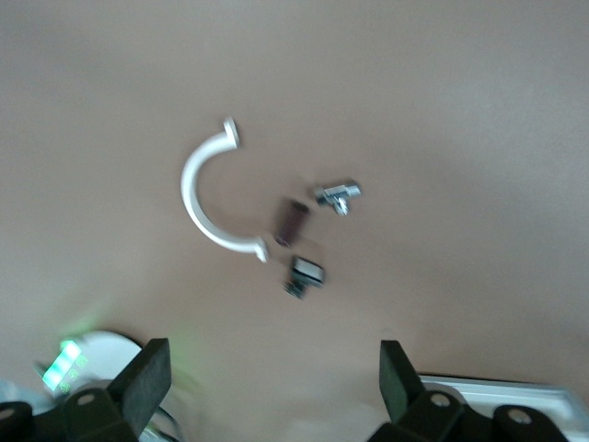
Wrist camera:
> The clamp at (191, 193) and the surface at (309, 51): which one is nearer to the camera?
surface at (309, 51)
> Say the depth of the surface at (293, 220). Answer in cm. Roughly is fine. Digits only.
49
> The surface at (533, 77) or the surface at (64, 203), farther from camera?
surface at (64, 203)
